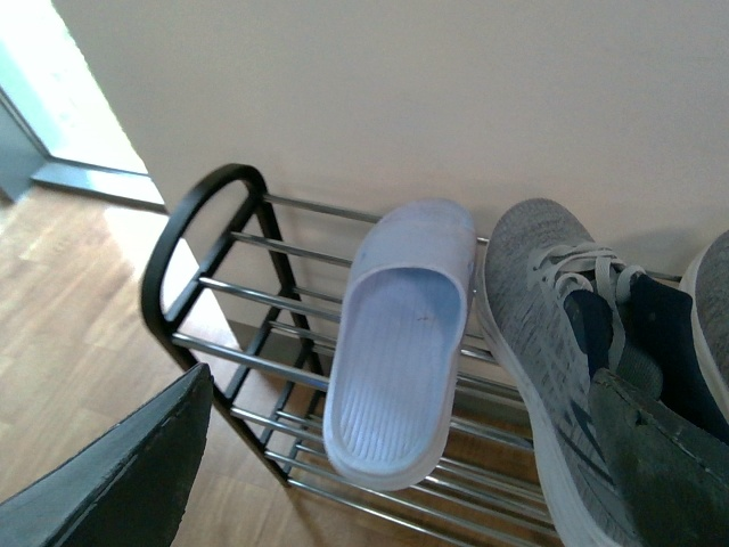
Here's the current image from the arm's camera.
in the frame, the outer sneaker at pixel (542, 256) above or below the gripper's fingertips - Above.
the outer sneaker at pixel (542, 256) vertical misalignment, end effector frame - 2.4 inches down.
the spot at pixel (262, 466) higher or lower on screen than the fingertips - Lower.
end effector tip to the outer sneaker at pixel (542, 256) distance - 8.4 inches.
